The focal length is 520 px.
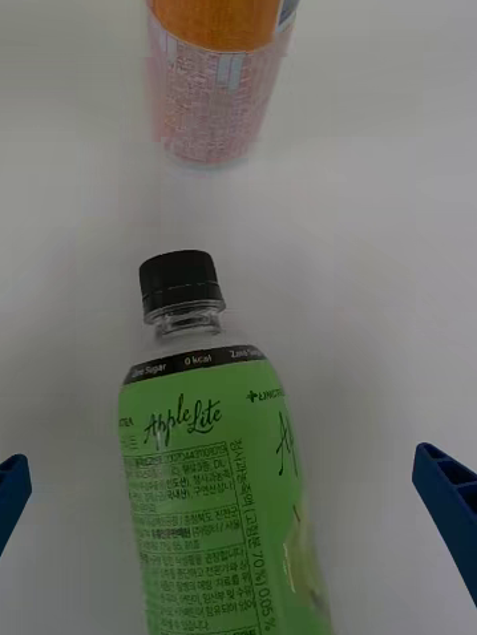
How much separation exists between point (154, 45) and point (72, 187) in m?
0.09

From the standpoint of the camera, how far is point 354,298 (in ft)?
0.82

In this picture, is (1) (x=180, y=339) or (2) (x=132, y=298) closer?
(1) (x=180, y=339)

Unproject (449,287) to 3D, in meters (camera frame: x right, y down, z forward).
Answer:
(0.104, -0.015, 0.259)

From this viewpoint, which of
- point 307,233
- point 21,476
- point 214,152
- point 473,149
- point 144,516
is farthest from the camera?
point 473,149

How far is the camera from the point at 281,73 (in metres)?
0.27

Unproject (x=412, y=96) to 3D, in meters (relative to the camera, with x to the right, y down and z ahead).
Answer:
(0.092, -0.118, 0.277)

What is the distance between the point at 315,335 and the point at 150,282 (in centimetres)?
8.8

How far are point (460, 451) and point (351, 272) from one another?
0.318ft

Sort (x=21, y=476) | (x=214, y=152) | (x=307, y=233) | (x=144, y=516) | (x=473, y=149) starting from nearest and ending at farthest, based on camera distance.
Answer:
(x=21, y=476), (x=144, y=516), (x=214, y=152), (x=307, y=233), (x=473, y=149)

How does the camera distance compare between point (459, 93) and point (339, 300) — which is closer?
point (339, 300)

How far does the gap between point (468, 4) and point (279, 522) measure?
0.970ft

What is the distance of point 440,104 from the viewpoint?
278 millimetres

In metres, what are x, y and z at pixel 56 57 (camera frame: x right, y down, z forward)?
(-0.091, -0.130, 0.254)

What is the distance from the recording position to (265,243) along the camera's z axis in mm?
250

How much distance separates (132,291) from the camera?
0.780 ft

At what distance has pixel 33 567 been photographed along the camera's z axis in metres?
0.21

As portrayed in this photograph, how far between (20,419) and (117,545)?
68mm

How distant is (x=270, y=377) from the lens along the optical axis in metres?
0.19

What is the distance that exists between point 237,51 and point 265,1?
0.067ft

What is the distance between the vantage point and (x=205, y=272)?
19.8 centimetres

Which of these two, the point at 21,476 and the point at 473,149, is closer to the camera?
the point at 21,476

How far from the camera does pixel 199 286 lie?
19.4 centimetres
